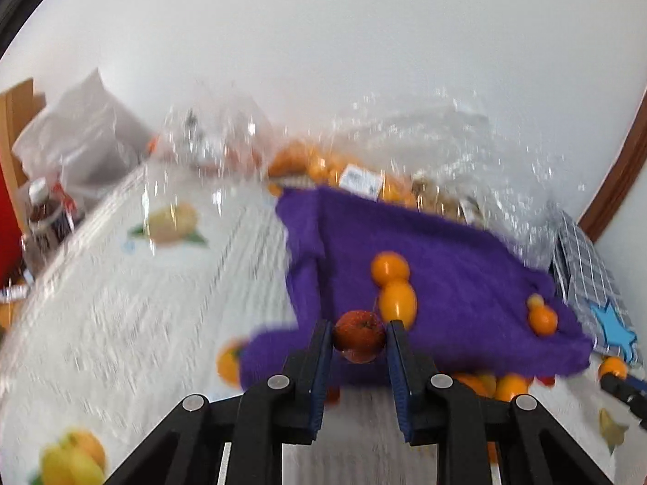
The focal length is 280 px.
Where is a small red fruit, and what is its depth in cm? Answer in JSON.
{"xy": [360, 335], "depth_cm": 11.2}
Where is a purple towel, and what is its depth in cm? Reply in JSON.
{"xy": [455, 278], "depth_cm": 31.7}
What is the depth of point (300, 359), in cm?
9.1
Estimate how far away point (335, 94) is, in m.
0.400
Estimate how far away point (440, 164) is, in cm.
43.0
